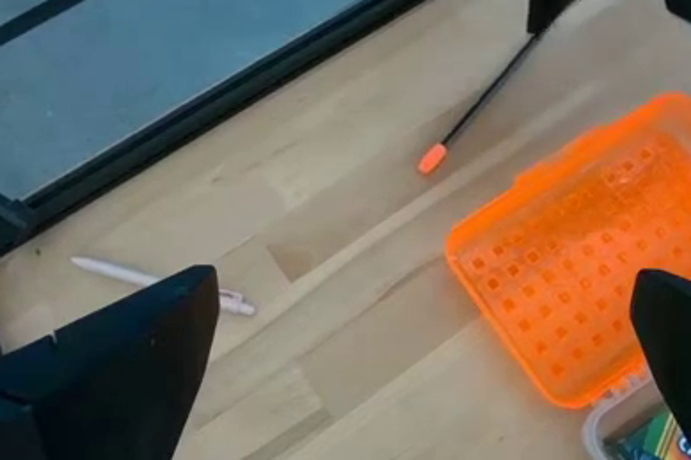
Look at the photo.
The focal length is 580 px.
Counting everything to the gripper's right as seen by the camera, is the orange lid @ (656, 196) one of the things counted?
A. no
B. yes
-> B
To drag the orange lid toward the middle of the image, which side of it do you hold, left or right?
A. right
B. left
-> B
